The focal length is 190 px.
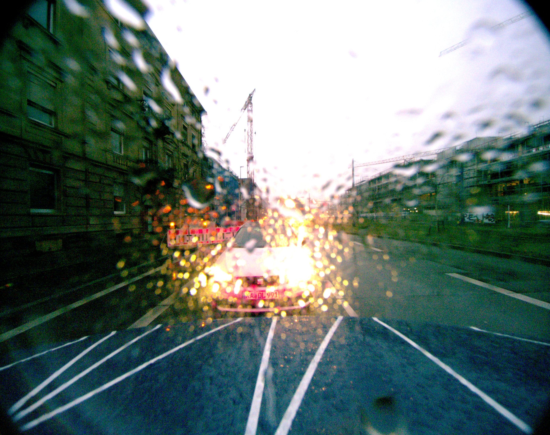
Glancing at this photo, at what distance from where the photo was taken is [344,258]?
7402 millimetres

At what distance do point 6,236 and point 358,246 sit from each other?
1400 cm

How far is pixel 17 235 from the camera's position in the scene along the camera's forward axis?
7.03 meters

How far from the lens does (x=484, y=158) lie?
44844 mm

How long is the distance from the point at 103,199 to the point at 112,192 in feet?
2.88

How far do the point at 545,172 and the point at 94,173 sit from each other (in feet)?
200

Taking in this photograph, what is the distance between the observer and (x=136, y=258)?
27.1 ft

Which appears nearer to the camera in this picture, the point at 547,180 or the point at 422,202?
the point at 547,180

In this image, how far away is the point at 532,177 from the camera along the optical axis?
113ft

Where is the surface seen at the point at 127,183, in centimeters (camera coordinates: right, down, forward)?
(-931, -224, 1208)

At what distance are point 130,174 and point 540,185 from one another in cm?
6592

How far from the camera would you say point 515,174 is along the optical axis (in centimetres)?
3762

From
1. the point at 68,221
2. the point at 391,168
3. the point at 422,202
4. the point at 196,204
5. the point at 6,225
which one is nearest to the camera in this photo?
the point at 6,225

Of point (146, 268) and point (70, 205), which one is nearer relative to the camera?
point (146, 268)

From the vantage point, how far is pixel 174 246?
1033 cm

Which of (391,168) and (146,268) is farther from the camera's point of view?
(391,168)

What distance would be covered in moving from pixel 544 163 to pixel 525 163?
9730 mm

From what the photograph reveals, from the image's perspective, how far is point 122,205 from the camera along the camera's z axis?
12.1 m

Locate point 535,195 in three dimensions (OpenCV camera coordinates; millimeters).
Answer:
(46578, -4246, 34689)

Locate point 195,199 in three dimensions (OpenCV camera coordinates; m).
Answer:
(-9.27, -2.33, 22.24)

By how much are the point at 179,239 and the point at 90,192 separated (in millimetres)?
4793

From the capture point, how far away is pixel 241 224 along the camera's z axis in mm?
17656

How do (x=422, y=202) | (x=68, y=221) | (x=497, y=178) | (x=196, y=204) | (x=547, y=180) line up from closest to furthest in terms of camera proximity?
(x=68, y=221) → (x=196, y=204) → (x=547, y=180) → (x=497, y=178) → (x=422, y=202)
